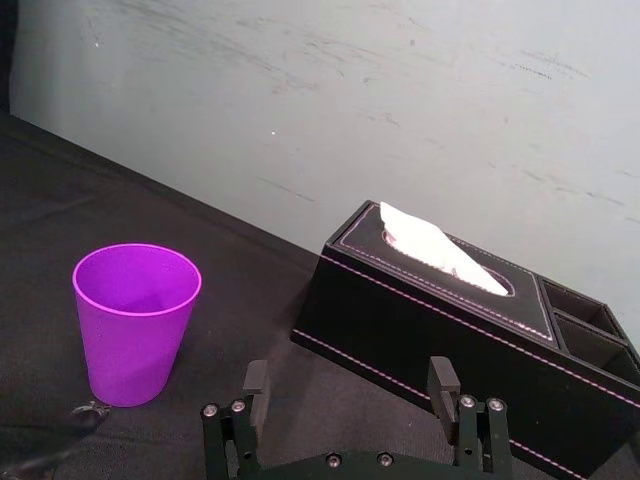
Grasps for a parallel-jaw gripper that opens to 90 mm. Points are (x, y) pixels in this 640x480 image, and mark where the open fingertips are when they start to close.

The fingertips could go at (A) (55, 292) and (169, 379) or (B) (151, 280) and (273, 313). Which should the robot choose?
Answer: A

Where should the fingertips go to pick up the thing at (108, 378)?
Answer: [[48, 315], [212, 320]]

